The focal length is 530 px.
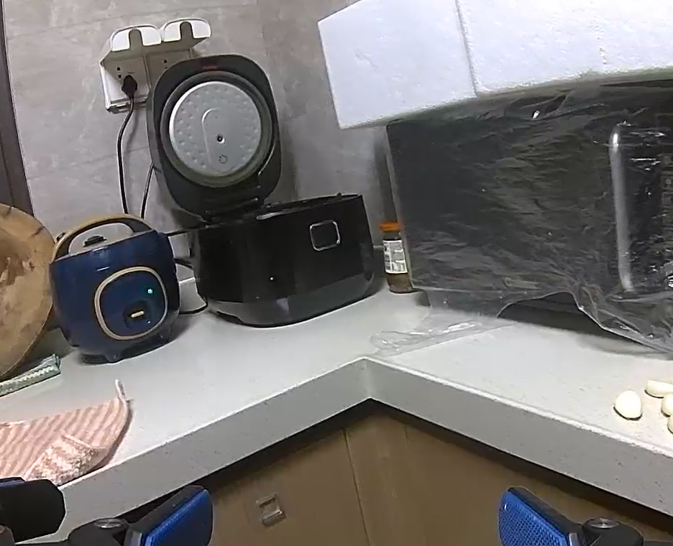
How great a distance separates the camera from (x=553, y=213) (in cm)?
53.0

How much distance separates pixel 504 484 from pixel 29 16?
116.7 cm

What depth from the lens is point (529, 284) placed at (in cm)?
58.5

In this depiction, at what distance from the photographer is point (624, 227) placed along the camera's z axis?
1.513ft

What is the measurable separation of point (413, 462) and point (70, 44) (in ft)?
3.297

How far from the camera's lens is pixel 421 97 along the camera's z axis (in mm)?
614

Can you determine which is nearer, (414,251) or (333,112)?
(414,251)

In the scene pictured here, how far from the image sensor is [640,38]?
366 mm

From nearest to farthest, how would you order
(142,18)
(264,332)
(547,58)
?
(547,58) < (264,332) < (142,18)

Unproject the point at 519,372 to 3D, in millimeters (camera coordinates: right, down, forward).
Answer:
(181, 95, 503)

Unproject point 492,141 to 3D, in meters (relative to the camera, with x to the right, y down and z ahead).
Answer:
(0.169, -0.150, 0.565)

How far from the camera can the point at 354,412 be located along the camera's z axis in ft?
2.044

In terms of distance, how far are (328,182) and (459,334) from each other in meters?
0.568

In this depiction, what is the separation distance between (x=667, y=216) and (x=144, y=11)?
1.049 m

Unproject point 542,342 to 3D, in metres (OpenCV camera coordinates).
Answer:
(0.228, 0.072, 0.563)

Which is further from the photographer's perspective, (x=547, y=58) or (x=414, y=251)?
(x=414, y=251)

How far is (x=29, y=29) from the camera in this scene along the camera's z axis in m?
0.886

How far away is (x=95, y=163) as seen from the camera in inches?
38.68

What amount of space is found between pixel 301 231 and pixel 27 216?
0.525m

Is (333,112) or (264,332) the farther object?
(333,112)

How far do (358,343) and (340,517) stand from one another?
0.224 m

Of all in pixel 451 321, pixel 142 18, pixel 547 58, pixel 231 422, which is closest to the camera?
pixel 547 58

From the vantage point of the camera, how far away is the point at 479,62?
51.3 cm
